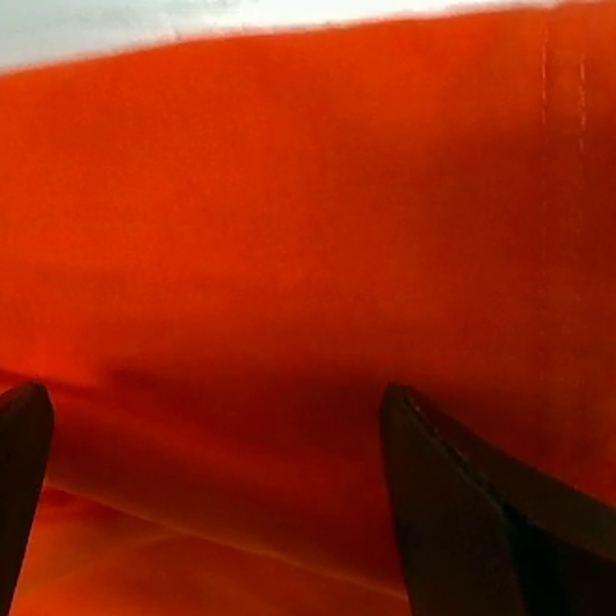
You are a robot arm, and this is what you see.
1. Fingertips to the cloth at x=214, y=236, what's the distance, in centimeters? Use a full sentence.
From the end effector fingertips to the cloth at x=214, y=236 it is 3 centimeters.
